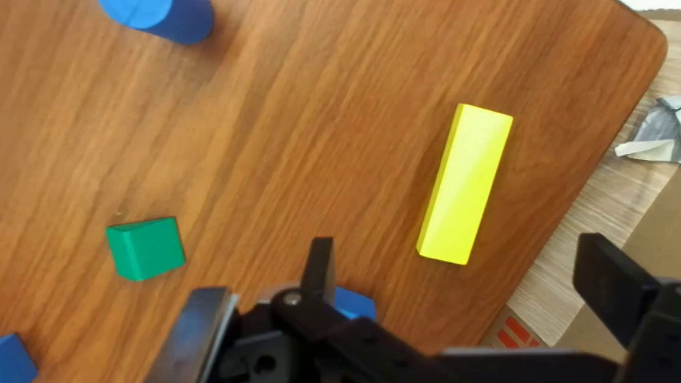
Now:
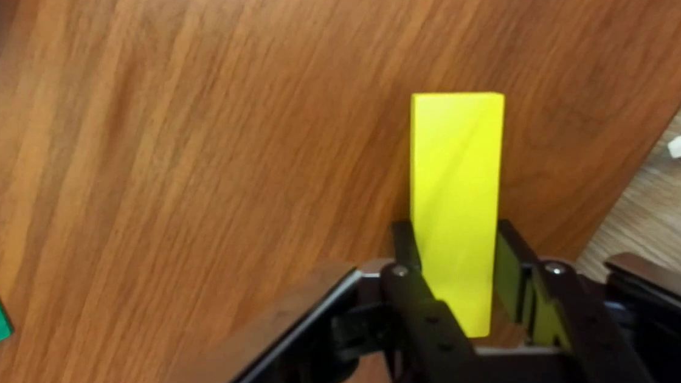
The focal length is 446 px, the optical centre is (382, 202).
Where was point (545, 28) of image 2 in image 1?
[543, 76]
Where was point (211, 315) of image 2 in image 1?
hidden
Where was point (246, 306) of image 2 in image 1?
[344, 248]
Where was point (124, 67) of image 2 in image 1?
[288, 88]
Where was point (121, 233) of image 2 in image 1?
[269, 195]
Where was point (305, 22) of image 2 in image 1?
[401, 66]
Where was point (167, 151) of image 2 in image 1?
[306, 142]
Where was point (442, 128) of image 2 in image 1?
[483, 132]
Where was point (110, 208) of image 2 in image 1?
[264, 177]
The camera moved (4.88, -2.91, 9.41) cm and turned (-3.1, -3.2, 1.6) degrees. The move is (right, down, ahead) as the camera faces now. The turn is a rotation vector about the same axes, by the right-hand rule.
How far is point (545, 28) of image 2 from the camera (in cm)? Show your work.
In image 1: (543, 76)
Lens distortion: small
With the camera's turn undone = (543, 76) rotated by (3.1, 3.2, -1.6) degrees = (571, 41)
Parallax in x = 571 - 545 = 26 px
Pixels from centre = 571 - 382 = 189 px
Depth = (focal length × move right - pixels from centre × move ahead) / parallax = (446 × 4.88 - 189 × 9.41) / 26 = (2176.48 - 1778.49) / 26 = 397.99 / 26 = 15.3 cm
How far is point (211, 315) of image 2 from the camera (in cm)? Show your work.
In image 1: hidden, so can't triangulate
Estimated depth ≈ 18.5 cm
